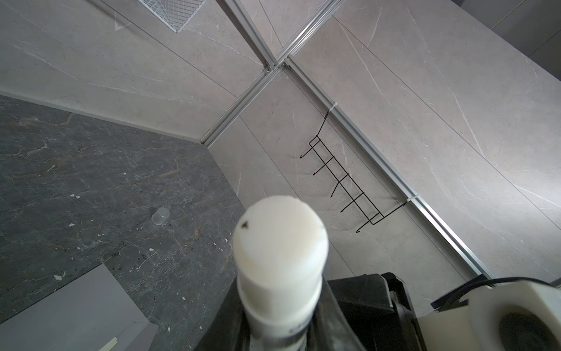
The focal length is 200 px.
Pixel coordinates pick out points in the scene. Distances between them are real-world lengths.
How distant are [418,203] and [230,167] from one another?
688 mm

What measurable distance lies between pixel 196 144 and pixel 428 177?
0.81 metres

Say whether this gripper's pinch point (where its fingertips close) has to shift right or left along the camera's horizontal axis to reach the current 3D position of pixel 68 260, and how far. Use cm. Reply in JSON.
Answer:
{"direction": "left", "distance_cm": 29.7}

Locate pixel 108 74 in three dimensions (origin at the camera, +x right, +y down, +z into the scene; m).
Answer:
(-0.398, -0.197, 0.453)

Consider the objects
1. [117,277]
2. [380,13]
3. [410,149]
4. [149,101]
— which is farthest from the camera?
[380,13]

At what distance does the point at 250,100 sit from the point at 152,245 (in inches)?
23.93

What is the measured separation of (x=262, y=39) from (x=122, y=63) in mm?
389

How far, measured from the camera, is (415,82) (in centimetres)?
62.7

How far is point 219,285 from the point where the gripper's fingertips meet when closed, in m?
0.42

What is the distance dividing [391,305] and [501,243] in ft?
2.25

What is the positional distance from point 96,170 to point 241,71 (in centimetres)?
51.5

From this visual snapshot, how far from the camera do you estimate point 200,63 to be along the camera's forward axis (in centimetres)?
58.3

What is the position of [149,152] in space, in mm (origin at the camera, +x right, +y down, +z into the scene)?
(-360, -35, 537)

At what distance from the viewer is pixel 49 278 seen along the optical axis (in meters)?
0.25

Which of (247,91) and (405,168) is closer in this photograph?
(405,168)

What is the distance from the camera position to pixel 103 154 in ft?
1.39

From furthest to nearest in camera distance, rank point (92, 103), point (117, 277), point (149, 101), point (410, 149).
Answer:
point (410, 149)
point (149, 101)
point (92, 103)
point (117, 277)

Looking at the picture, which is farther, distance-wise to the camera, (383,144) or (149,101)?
(383,144)

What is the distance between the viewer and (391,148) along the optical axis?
0.64 metres

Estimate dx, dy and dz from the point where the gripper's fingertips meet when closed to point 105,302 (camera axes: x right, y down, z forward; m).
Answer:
(-0.246, 0.129, 0.181)

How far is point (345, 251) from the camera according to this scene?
0.67 m

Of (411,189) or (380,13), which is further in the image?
(380,13)

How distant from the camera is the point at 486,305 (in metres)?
0.09

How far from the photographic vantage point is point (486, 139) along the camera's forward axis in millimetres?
557

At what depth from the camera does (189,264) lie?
1.361ft

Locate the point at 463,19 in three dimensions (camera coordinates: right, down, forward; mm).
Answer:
(557, -415, 590)

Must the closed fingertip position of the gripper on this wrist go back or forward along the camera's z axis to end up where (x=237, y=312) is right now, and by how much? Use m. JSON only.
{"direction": "back", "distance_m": 0.024}
